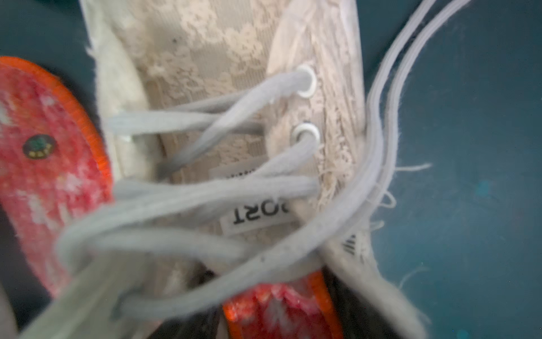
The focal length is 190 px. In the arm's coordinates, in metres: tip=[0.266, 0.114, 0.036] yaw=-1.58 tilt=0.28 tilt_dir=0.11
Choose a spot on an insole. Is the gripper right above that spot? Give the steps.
Insole: pixel (278, 310)
Going straight down, the gripper lands at: (274, 275)
Error right in the image: about 0.002 m
Error up in the image: about -0.003 m
Image right, in the arm's axes = (cos(yaw), sin(yaw)) = (cos(-1.58), sin(-1.58)) = (-0.009, -1.000)
Image up, in the arm's axes = (-sin(yaw), cos(yaw)) = (1.000, -0.009)
Move = error right * image right + error up * image up = 0.002 * (-0.009, -1.000) + (-0.003) * (1.000, -0.009) = (-0.003, -0.002) m
New position = tip + move = (0.266, 0.114) + (-0.003, -0.002) = (0.263, 0.112) m
Length of the move = sqrt((-0.003)^2 + (-0.002)^2) = 0.004 m
Lined up (within 0.02 m)? 0.004 < 0.02, so yes
